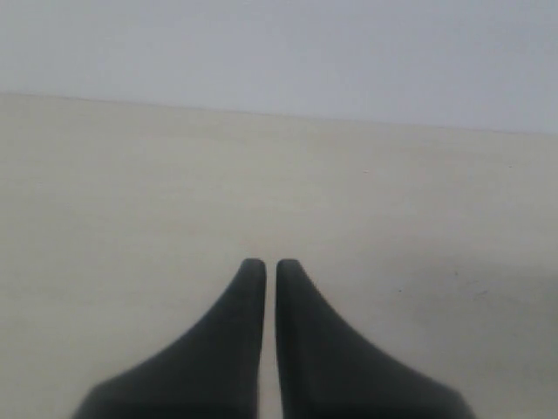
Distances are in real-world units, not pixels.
Q1. Quick check: how far is the spot at column 430, row 44 from the spot at column 359, row 66?
A1. Approximately 0.100 m

Q2. Could you tell me how far apart the spot at column 505, row 143 and the spot at column 171, row 69 really are?
A2. Approximately 0.504 m

Q3. Check which of the spot at column 37, row 206 and the spot at column 505, row 143 is farther from the camera.
A3. The spot at column 505, row 143

Q4. Give me the range from the camera to the spot at column 171, row 69.
A4. Approximately 0.643 m

Q5. Give me the range from the camera to the spot at column 359, row 66.
A5. Approximately 0.630 m

